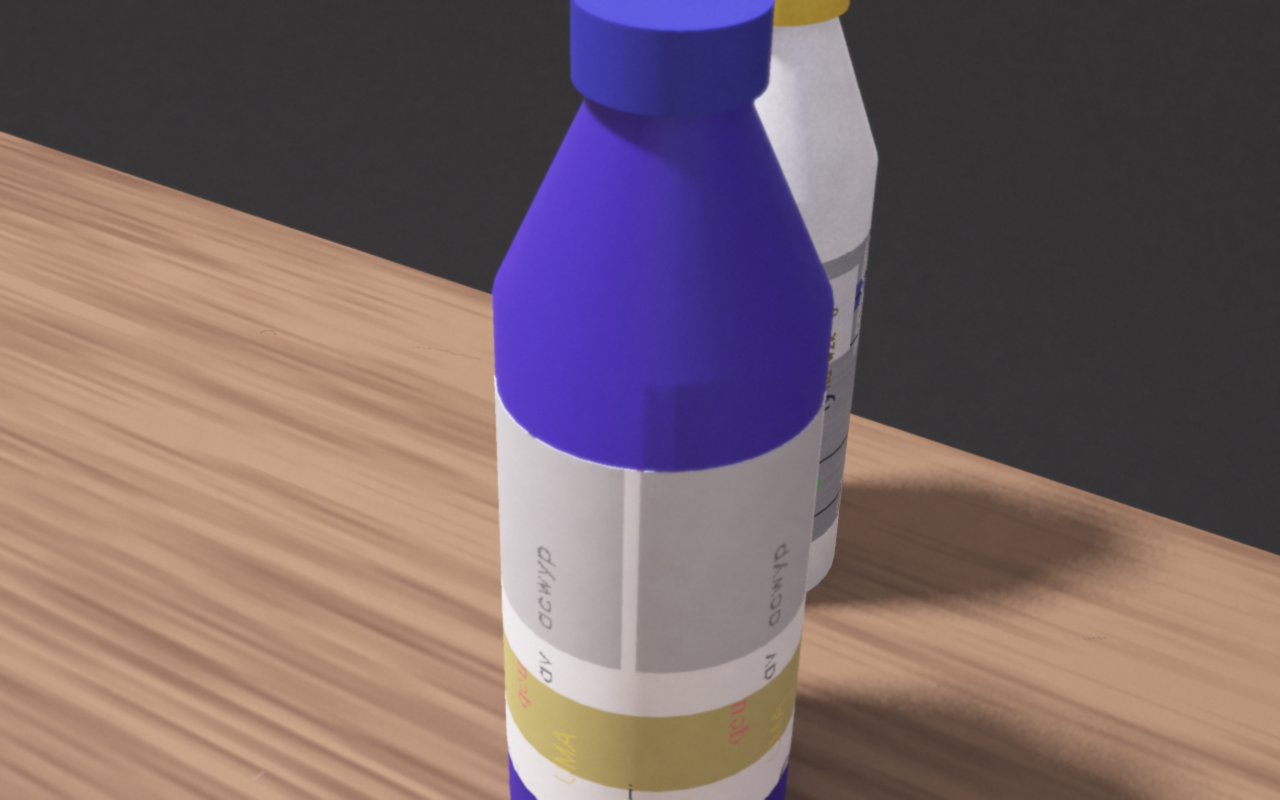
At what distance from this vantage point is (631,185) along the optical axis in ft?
0.790

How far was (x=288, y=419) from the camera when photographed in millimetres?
437

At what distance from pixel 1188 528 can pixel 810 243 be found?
18.9 cm

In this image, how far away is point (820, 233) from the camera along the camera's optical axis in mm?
326

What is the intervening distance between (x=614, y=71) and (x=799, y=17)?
86mm

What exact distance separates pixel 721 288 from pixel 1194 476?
5.438 feet

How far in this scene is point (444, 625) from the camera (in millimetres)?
370

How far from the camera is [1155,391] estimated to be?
1.928 meters

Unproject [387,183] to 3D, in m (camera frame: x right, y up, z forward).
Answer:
(-0.362, 0.310, 2.343)

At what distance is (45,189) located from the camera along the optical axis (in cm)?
54.6

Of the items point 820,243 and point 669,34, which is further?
point 820,243

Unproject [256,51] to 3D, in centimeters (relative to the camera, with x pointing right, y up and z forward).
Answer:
(-64.3, 58.5, 274.3)

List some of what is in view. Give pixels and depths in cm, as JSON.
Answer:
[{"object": "bottle", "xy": [659, 422], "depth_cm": 24.9}]

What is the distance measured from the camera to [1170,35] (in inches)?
113.75

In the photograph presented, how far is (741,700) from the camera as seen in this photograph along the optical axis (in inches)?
11.30

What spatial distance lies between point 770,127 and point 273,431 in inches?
7.05

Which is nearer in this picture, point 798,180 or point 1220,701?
point 798,180

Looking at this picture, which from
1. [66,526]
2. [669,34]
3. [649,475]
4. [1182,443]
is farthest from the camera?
[1182,443]
